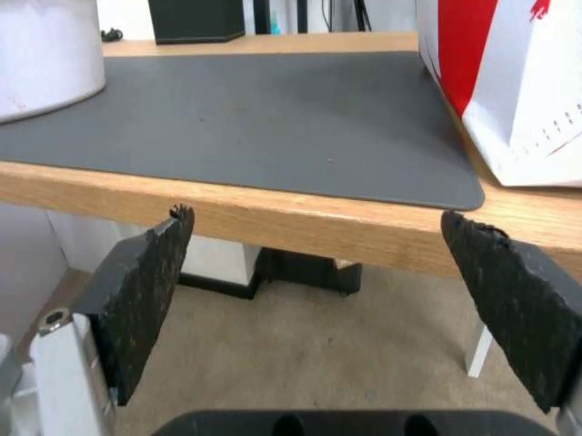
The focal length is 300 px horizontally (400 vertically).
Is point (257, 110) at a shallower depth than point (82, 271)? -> yep
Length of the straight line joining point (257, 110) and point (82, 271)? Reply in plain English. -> Estimated: 59 inches.
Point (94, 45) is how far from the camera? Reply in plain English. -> 16 inches from the camera.
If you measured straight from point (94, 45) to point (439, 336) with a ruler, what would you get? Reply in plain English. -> Straight line: 45 inches.
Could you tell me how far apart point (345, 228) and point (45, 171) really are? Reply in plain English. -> 10 inches or so.
